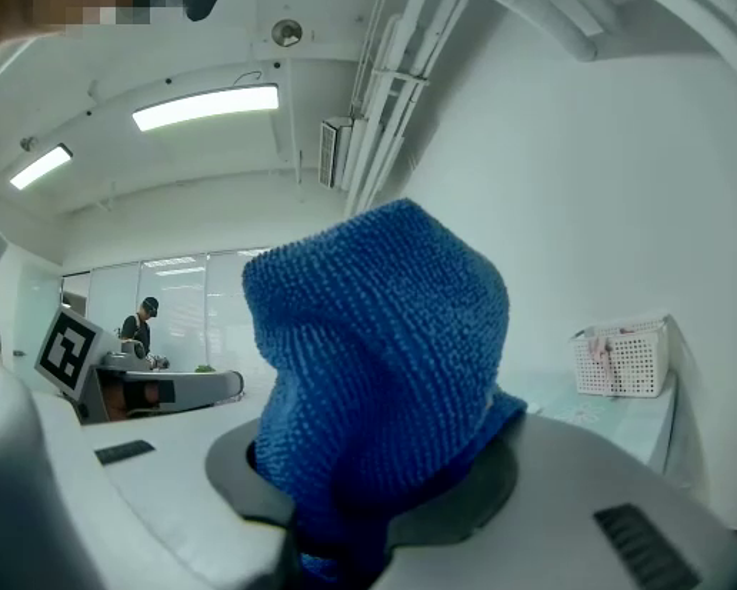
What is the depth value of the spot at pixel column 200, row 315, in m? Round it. About 2.2 m.
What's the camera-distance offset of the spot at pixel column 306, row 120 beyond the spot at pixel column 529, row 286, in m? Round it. 0.9 m farther.
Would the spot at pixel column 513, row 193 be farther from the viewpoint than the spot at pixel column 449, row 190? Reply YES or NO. NO
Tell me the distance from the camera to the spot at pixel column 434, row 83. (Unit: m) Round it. Estimated at 1.3 m.
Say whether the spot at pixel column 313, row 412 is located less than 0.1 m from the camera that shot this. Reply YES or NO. YES
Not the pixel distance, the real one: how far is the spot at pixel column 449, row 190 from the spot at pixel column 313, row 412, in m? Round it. Around 1.8 m.
